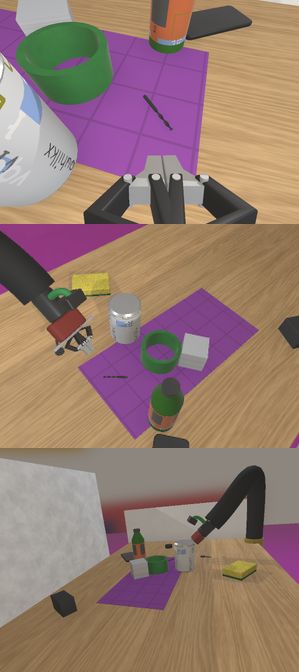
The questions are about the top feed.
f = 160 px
tool tip to the phone at column 215, row 22 along axis	217 mm
closest to end effector among the drill bit at column 156, row 111 and the block at column 42, row 11	the drill bit
in-plane offset from the tool axis to the phone at column 215, row 22	right: 116 mm and up: 143 mm
gripper tip distance to the bottle at column 170, row 16	175 mm
jaw tips to the roll of tape at column 61, row 49 forward along the tool axis	127 mm
tool-frame up/down offset to the roll of tape at column 61, row 49	up: 87 mm
